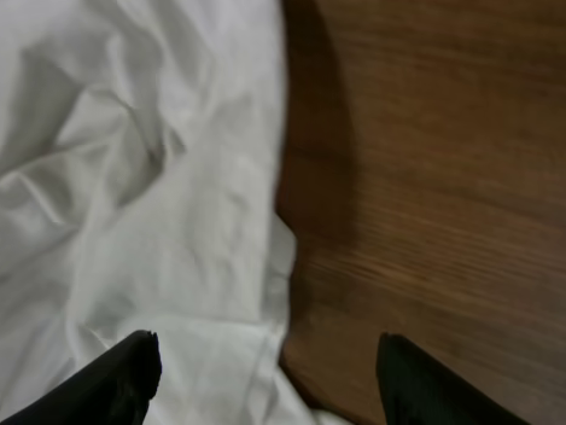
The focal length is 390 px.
- Is the white cloth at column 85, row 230 to the gripper's left or to its right?
Options: right | left
- left
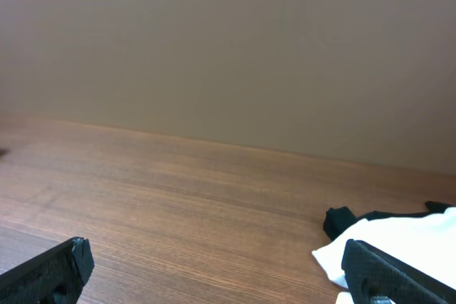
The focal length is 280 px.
- Is the white cloth at column 438, row 241 to the gripper's left or to its right?
Options: left | right
- right
